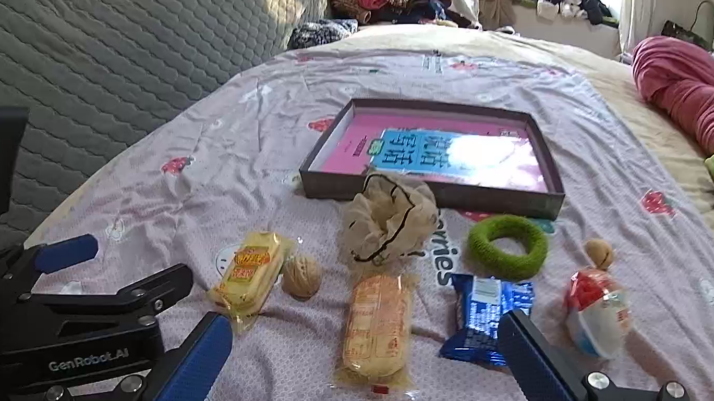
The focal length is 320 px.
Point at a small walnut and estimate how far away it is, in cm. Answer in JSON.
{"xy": [301, 271], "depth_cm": 25.3}
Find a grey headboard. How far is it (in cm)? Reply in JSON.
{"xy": [128, 43], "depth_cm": 50.2}
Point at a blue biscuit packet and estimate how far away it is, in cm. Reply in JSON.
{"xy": [484, 299], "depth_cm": 21.1}
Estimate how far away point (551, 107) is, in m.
0.531
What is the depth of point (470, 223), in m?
0.318
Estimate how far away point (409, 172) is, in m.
0.394
